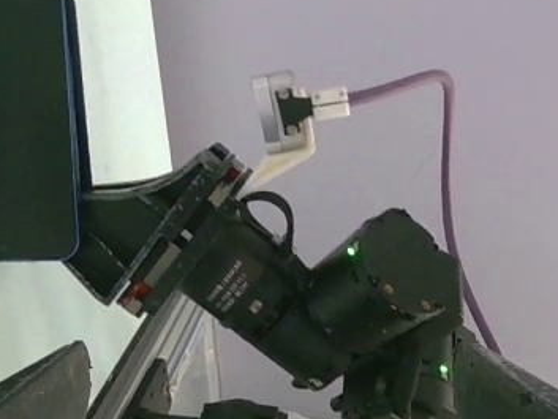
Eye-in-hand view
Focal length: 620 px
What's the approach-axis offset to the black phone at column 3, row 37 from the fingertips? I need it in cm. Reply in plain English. Approx. 22.1 cm.
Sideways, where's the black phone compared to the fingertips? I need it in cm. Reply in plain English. 14.2 cm to the left, more or less.
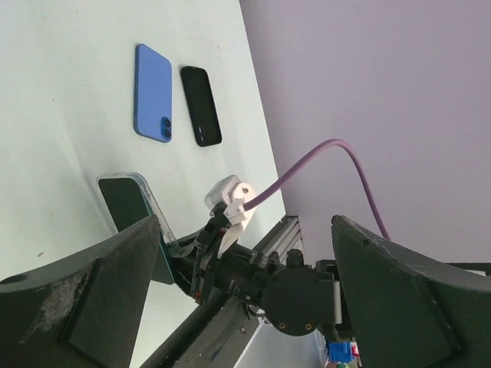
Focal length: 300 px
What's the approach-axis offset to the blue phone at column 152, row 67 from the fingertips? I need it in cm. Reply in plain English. Approx. 36.6 cm.
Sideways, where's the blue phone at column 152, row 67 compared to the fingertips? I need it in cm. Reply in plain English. 14.9 cm to the left, more or less.
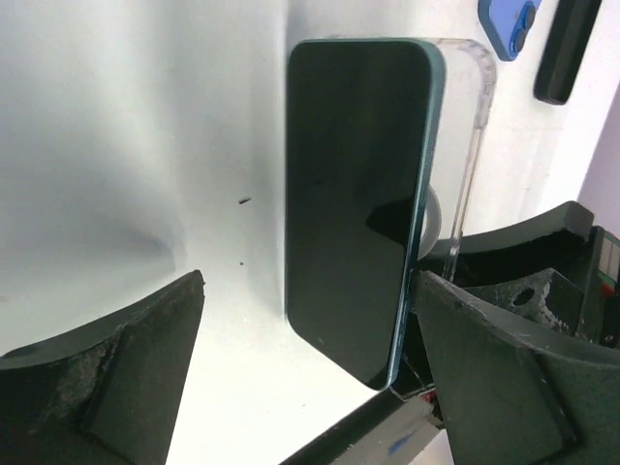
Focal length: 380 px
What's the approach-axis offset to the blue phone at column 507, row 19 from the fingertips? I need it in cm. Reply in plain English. Approx. 19.8 cm.
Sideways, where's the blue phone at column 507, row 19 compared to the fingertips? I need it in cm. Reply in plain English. 13.7 cm to the right, more or less.
